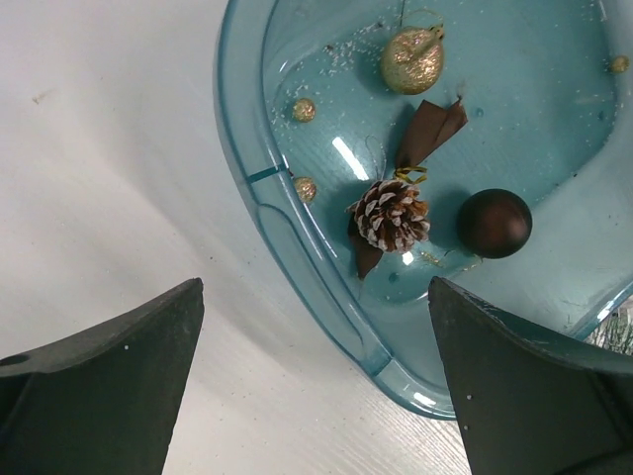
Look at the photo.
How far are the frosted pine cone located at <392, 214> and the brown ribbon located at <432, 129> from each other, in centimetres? 7.2 centimetres
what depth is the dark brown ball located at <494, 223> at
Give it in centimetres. 24.5 centimetres
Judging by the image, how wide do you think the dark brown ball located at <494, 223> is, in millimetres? 46 millimetres
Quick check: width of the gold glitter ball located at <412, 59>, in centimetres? 3.7 centimetres
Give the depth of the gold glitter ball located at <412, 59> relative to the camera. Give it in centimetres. 22.6 centimetres
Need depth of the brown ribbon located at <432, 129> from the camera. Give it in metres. 0.247 metres
